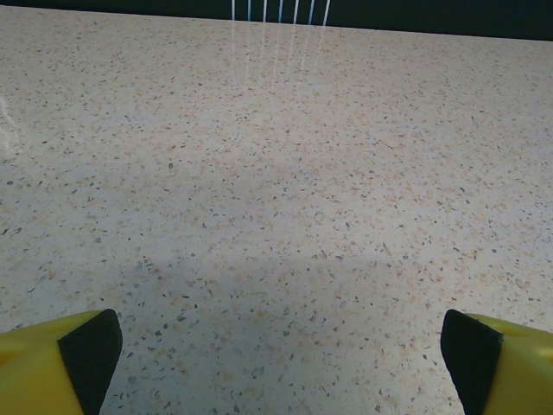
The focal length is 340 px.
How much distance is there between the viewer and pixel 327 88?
31.7 centimetres

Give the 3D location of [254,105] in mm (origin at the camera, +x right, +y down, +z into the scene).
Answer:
(-19, -88, 290)

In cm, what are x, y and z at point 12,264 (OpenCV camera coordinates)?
(-14.1, 3.1, 17.8)

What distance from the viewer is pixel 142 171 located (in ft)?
0.750

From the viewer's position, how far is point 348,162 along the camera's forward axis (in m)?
0.254

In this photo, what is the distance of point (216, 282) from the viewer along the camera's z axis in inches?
7.19

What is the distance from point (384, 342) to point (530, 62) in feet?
1.357

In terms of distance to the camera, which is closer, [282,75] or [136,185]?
[136,185]

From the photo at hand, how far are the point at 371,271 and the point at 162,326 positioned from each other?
118 millimetres

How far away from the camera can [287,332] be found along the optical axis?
0.169 m

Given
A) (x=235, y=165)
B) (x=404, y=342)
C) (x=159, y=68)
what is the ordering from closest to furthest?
(x=404, y=342) < (x=235, y=165) < (x=159, y=68)

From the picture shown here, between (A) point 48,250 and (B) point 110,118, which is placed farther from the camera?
(B) point 110,118

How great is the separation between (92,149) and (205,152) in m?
0.079

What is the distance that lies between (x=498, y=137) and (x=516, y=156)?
26 millimetres

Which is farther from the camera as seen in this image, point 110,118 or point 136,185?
point 110,118

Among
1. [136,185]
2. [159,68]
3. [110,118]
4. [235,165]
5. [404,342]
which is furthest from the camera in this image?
[159,68]

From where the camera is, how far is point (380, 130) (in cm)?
28.4

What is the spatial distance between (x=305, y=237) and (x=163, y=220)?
87mm

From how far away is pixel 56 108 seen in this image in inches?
10.35

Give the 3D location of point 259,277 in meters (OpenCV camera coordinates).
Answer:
(-0.009, 0.039, 0.187)

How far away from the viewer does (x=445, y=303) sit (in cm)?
18.7

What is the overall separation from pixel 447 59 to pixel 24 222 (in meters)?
0.430

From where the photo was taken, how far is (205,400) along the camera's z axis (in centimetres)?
14.7
